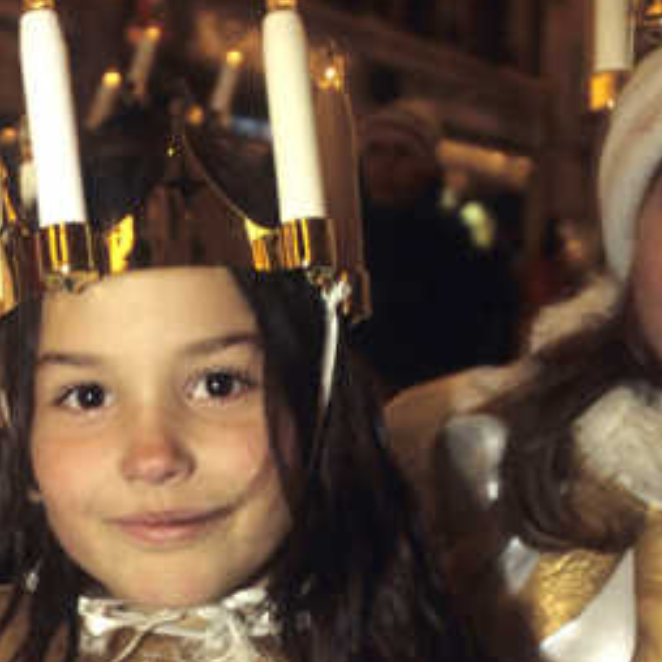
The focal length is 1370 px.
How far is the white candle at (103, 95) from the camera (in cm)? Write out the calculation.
Edges: (117, 68), (91, 131)
Actual span ≈ 5.4 cm
Span in the image = sqrt((117 - 91)^2 + (131 - 68)^2) = 68 px
Distance from the camera = focal length * actual span / span in the image = 1370 * 5.4 / 68 = 108.8 cm
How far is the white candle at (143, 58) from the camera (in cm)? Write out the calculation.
Edges: (153, 24), (133, 98)
Actual span ≈ 7.9 cm
Span in the image = sqrt((153 - 133)^2 + (98 - 24)^2) = 77 px
Distance from the camera = focal length * actual span / span in the image = 1370 * 7.9 / 77 = 140.6 cm
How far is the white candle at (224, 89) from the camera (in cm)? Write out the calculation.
Edges: (234, 48), (217, 118)
Actual span ≈ 6.8 cm
Span in the image = sqrt((234 - 217)^2 + (118 - 48)^2) = 72 px
Distance from the camera = focal length * actual span / span in the image = 1370 * 6.8 / 72 = 129.4 cm
